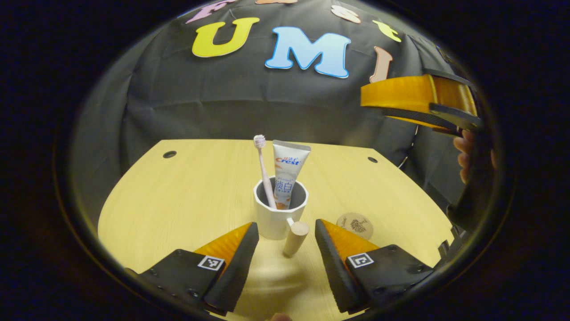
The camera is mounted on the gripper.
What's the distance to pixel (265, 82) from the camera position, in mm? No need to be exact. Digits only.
530
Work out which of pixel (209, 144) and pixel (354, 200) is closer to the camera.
pixel (354, 200)
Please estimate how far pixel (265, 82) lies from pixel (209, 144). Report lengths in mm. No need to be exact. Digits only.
396
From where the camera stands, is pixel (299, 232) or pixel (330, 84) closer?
pixel (299, 232)
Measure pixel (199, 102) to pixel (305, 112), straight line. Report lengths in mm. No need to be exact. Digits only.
518
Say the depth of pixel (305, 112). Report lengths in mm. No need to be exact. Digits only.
636
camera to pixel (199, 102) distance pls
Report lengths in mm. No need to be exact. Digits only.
533
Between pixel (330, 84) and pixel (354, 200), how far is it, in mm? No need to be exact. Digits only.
587
